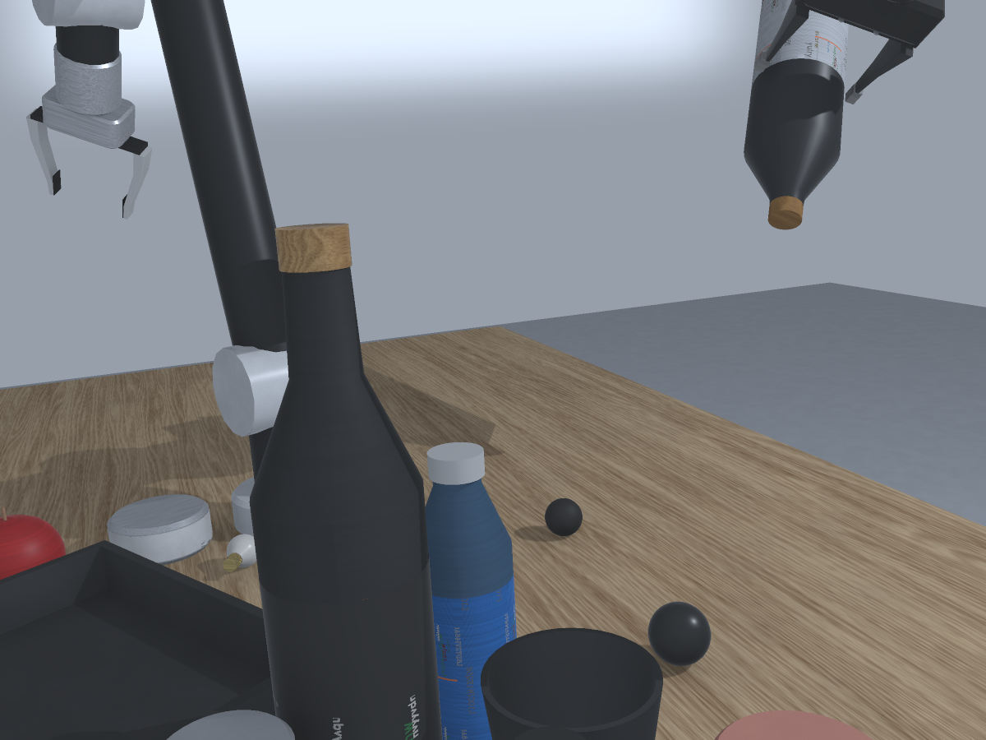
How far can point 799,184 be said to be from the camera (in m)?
0.82

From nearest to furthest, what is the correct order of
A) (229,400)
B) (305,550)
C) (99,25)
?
1. (305,550)
2. (229,400)
3. (99,25)

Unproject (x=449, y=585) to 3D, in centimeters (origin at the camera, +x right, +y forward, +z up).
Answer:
(-2.2, 46.0, -11.1)

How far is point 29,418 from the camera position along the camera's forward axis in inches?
48.76

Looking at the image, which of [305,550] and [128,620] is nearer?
[305,550]

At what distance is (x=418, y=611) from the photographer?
0.39 meters

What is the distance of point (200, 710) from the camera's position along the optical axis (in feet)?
1.80

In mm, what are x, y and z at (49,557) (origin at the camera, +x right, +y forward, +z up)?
(-342, 689, -144)

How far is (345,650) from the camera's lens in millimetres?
373

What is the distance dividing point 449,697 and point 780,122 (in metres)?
0.60

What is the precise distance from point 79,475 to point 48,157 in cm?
37.4

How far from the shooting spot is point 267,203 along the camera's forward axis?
2.615 feet

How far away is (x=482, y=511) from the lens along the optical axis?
46.6 centimetres

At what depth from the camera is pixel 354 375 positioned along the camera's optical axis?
375 mm

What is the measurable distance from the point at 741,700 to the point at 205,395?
0.98 m

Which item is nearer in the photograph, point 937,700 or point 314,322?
point 314,322

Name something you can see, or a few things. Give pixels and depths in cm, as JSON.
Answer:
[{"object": "bottle", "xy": [466, 585], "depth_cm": 45.9}, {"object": "ball", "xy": [679, 633], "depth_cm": 55.7}]
